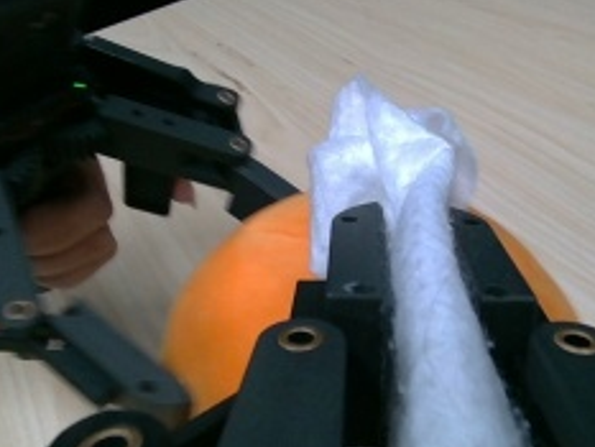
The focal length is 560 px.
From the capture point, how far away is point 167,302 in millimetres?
286

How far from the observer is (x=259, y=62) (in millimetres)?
456

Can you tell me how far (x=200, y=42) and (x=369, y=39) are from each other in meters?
0.151

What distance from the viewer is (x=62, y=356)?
14.0 cm

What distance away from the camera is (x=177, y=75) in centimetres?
19.2

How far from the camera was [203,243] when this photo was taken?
313 millimetres

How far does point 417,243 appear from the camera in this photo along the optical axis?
9.2 cm

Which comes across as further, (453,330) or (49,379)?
(49,379)

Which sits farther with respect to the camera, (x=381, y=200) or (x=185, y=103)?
(x=185, y=103)

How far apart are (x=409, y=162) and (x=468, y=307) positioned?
0.059m

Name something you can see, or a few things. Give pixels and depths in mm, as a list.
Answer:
- white tissue [409,274]: 86 mm

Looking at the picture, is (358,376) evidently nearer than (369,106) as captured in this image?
Yes

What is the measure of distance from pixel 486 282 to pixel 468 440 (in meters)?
0.027

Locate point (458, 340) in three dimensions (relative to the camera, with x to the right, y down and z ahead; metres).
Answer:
(0.022, 0.016, 0.073)

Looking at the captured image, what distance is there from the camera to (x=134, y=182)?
0.671 feet

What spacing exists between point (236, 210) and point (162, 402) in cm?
8.5

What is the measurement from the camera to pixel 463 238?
0.306 feet

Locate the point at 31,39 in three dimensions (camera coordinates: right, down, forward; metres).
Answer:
(-0.076, -0.053, 0.165)
